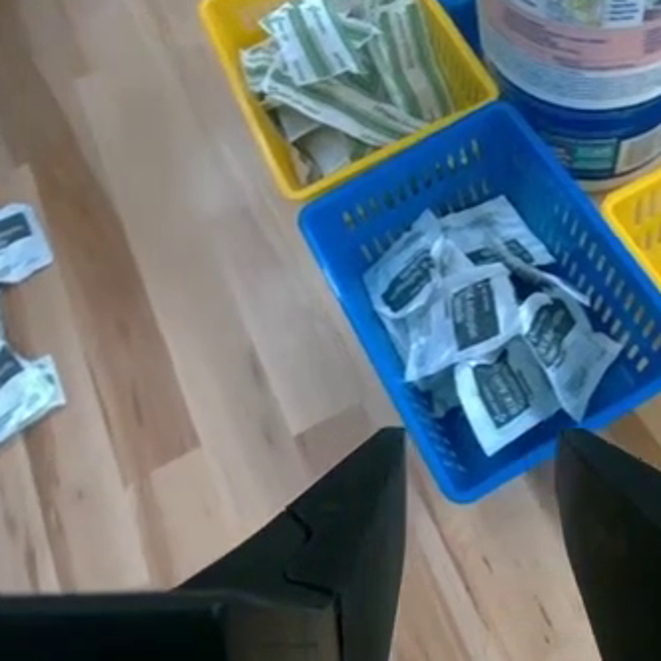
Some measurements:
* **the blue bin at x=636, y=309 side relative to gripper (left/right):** Right.
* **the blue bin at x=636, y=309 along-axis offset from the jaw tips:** 16.1 cm.
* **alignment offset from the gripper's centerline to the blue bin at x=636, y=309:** 7.7 cm right and 2.7 cm down.
